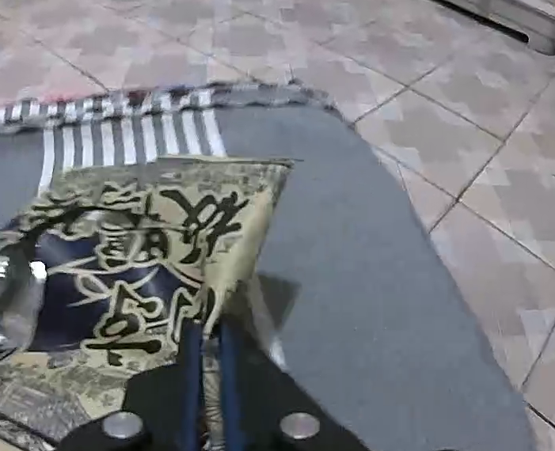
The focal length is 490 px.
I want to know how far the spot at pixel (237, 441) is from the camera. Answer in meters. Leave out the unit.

0.079

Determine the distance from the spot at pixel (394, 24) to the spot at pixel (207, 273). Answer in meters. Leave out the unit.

1.638

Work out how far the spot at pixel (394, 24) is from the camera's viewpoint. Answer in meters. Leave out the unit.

1.549

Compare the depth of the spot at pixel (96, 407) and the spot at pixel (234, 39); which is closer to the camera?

spot at pixel (96, 407)

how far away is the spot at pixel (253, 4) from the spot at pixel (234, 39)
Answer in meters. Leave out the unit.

0.300

